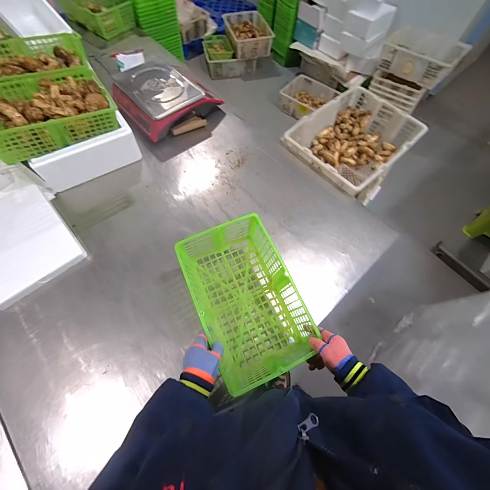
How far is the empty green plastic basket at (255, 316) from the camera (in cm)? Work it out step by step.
Endpoints: (212, 227), (279, 376)
Physical size: about 38.9 cm
Size in the image = sqrt((279 - 212)^2 + (376 - 227)^2) = 163 px
Focal length: about 240 px
Distance from the camera = focal length * physical size / size in the image = 240 * 38.9 / 163 = 57.3 cm
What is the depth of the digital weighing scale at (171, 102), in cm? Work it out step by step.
Endpoints: (113, 75), (223, 103)
Physical size: about 43.4 cm
Size in the image = sqrt((223 - 113)^2 + (103 - 75)^2) = 114 px
Distance from the camera = focal length * physical size / size in the image = 240 * 43.4 / 114 = 91.4 cm
